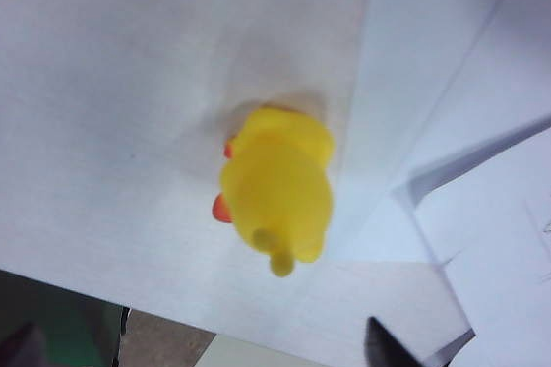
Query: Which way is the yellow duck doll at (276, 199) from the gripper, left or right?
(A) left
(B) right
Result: (B) right
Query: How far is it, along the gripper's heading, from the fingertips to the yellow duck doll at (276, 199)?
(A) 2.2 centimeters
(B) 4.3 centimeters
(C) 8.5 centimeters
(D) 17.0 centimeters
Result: (B) 4.3 centimeters
